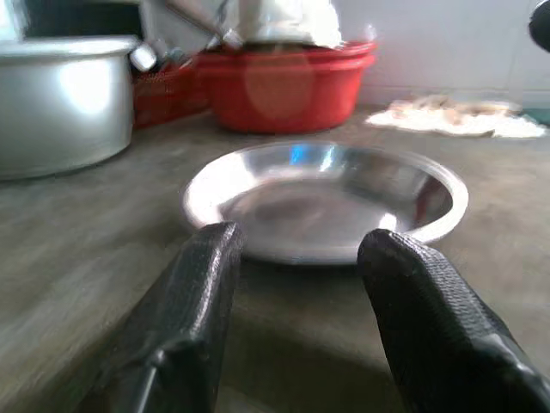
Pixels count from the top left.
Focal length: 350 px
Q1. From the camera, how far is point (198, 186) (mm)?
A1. It's roughly 247 mm from the lens.

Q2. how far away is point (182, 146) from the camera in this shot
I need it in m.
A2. Estimated at 0.447 m.

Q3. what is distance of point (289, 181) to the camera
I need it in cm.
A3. That's 29.8 cm.

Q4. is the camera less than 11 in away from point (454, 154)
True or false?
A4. False

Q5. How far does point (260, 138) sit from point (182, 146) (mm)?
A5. They're about 104 mm apart.

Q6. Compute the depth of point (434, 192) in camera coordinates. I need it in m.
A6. The camera is 0.237 m from point (434, 192).

